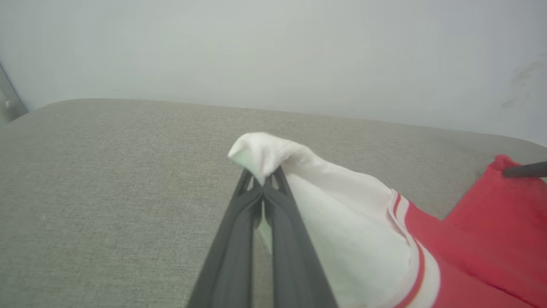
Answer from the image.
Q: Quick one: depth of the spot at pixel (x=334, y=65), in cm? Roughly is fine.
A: That's 54 cm.
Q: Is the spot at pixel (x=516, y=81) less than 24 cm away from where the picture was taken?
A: No.
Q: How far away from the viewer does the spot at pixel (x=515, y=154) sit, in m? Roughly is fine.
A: I'd say 0.39 m.
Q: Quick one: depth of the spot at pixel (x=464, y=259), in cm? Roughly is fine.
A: It's 20 cm away.
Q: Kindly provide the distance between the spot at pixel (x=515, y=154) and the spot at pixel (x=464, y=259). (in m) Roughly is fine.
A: About 0.35 m.
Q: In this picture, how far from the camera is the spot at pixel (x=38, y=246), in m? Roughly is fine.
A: It's about 0.17 m away.
